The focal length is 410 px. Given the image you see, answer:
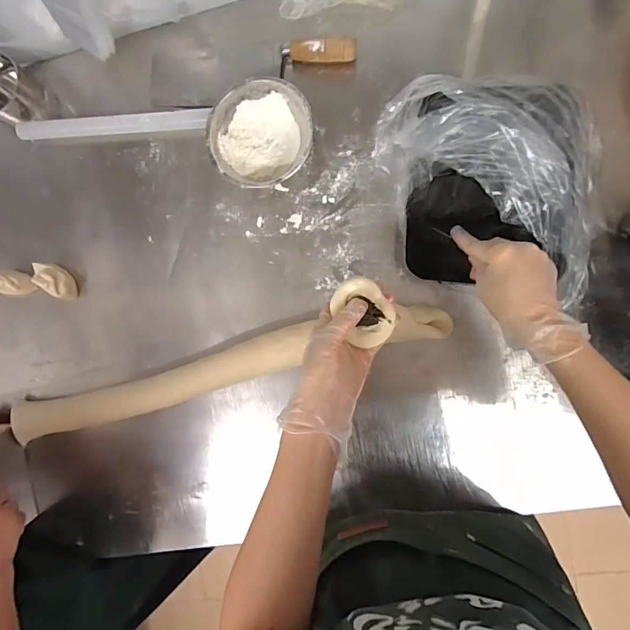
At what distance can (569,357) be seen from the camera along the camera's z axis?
1.246ft

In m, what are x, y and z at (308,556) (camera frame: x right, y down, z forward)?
(-0.008, 0.219, 0.382)

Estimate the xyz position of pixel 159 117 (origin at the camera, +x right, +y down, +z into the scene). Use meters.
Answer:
(-0.232, -0.295, 0.571)

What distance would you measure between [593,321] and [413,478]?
0.32m

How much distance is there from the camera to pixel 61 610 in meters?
0.57

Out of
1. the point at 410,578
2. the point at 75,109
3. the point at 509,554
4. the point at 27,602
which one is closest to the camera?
the point at 410,578

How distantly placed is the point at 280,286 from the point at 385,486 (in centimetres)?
32.4

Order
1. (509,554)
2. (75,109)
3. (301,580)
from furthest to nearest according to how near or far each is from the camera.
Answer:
(75,109), (509,554), (301,580)

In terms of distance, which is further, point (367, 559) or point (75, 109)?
point (75, 109)

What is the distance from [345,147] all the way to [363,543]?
0.51 meters

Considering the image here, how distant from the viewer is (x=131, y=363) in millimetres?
627

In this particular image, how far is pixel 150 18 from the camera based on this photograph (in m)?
0.55

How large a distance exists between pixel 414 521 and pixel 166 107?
683 mm

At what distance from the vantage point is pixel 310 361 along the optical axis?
1.369ft

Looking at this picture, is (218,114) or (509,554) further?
(218,114)

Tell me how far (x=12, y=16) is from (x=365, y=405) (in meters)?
0.80

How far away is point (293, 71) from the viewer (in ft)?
1.91

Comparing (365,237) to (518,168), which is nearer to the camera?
(518,168)

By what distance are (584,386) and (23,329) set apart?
0.78 meters

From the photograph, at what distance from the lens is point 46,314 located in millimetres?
633

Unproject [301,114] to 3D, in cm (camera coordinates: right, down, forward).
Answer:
(-2.0, -27.7, 54.5)

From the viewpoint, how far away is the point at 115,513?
0.64m

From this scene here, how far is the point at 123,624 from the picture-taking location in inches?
25.43
